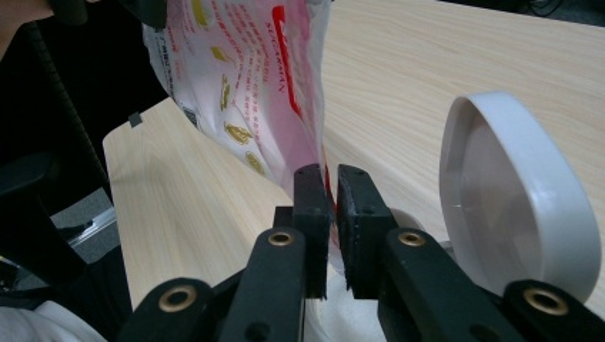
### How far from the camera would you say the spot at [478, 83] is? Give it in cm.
36.1 centimetres.

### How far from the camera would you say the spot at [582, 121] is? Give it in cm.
28.7 centimetres.

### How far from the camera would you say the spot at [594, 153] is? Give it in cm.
26.4 centimetres.

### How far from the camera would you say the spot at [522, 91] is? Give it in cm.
33.2 centimetres.

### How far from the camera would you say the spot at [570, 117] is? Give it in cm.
29.4 centimetres.

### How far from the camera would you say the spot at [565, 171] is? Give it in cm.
7.3 centimetres.

